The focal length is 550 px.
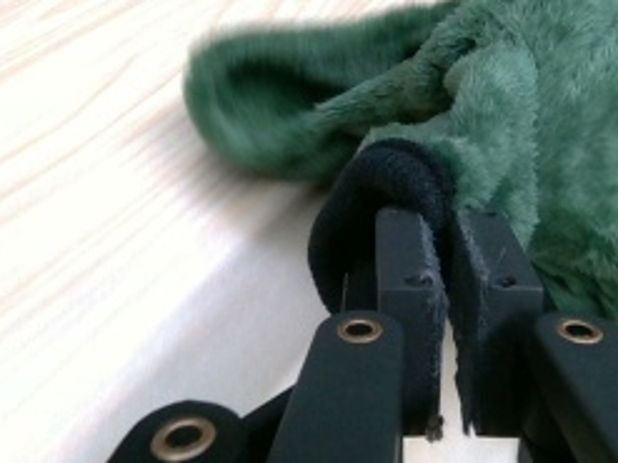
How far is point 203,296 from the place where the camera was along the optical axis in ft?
0.662

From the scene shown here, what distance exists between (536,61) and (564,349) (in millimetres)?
93

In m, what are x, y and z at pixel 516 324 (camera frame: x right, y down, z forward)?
(0.029, 0.013, 0.074)

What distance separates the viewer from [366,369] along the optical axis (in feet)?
0.211

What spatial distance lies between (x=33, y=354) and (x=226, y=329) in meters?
0.059

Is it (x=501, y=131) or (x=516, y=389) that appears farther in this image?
(x=501, y=131)

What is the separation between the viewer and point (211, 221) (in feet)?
0.716

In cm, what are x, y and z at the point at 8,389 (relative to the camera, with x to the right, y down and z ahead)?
(-9.0, 4.8, 18.2)

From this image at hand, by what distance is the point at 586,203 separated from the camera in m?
0.136

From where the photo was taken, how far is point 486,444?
181 mm

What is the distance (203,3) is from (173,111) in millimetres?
76

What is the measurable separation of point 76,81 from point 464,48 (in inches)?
7.03

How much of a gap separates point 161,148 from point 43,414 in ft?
0.351

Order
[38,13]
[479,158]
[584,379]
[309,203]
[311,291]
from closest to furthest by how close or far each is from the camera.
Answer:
[584,379] → [479,158] → [311,291] → [309,203] → [38,13]

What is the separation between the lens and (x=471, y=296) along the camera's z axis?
8.0cm

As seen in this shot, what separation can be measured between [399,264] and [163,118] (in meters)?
0.185

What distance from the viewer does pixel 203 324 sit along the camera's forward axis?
0.197 m

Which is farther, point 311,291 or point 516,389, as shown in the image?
point 311,291

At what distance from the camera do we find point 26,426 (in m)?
0.177

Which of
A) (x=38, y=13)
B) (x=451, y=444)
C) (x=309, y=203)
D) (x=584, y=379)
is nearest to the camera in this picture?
(x=584, y=379)

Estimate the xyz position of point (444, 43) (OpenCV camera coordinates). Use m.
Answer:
(0.039, -0.054, 0.149)

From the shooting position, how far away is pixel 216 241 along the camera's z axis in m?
0.214

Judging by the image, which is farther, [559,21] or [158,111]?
[158,111]
